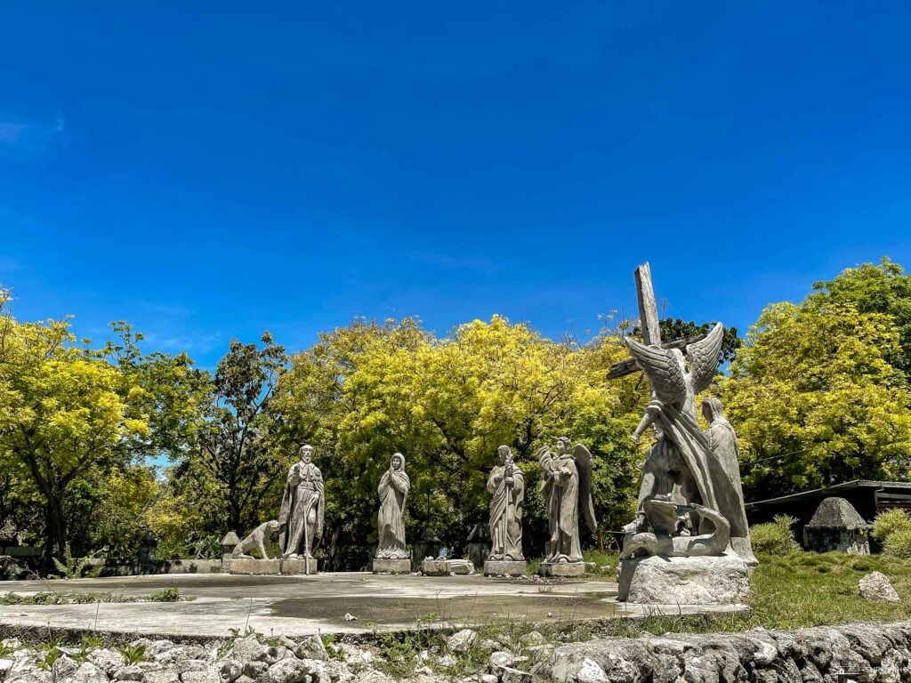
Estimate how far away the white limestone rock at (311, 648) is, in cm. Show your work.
Edges: (295, 652), (327, 652)
Physical size ≈ 20.0 cm
Size in pixels = 327 − 295 = 32 px
Focal length ≈ 700 px
Distance from the camera = focal length × physical size / size in pixels = 700 × 20.0 / 32 = 437.5 cm
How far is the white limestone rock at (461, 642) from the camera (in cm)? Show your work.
Edges: (448, 648), (477, 633)
Physical size ≈ 21.7 cm
Size in pixels = √((477 − 448)² + (648 − 633)²) = 33 px
Distance from the camera = focal length × physical size / size in pixels = 700 × 21.7 / 33 = 460.3 cm
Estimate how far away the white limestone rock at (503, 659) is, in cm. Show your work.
Edges: (487, 663), (514, 655)
Physical size ≈ 17.7 cm
Size in pixels = √((514 − 487)² + (663 − 655)²) = 28 px
Distance from the camera = focal length × physical size / size in pixels = 700 × 17.7 / 28 = 442.5 cm
